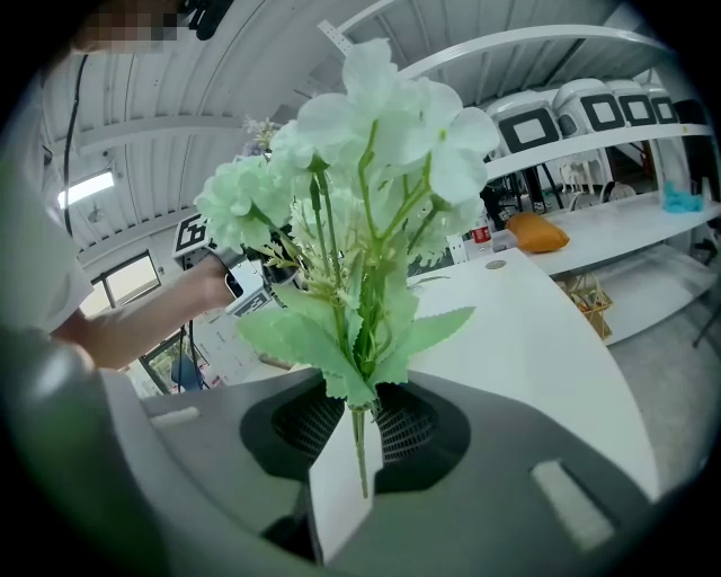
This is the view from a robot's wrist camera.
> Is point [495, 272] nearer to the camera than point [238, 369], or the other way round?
point [495, 272]
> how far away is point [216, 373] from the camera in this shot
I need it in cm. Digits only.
185.5
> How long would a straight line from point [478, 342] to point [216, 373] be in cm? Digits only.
304.5
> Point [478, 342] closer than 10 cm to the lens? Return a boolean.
false
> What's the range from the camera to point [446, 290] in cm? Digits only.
41.2
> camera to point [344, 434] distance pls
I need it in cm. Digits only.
18.2
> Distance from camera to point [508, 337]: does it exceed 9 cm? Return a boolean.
true
